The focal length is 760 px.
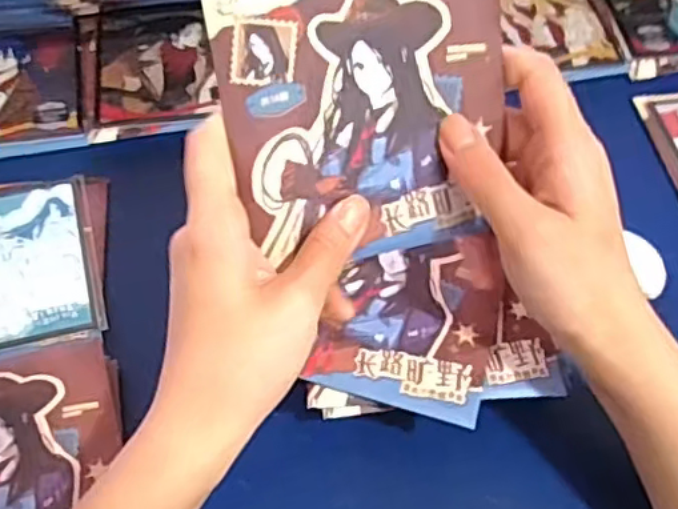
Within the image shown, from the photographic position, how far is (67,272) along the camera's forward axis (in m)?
0.408

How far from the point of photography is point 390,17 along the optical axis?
0.999 feet

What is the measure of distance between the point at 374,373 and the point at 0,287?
0.212 meters

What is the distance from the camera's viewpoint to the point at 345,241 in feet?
1.039

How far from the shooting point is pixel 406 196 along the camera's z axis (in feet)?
1.084

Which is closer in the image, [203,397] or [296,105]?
[203,397]

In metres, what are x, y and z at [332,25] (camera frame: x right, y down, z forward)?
(-0.004, -0.087, 0.299)

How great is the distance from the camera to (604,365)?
312 mm

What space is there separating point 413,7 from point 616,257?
128mm

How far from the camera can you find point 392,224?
13.06 inches

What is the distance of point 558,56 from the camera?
20.94 inches

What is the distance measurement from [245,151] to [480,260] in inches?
4.58

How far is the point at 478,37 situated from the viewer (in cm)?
31.7

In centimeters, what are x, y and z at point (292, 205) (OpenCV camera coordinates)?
(-2.1, -2.0, 31.8)

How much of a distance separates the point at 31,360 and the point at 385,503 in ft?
0.620

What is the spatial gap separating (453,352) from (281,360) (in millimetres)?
101

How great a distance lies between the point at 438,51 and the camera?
1.033 feet

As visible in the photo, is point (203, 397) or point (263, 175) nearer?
point (203, 397)

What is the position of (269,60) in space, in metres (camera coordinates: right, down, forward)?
(-0.028, -0.074, 0.297)
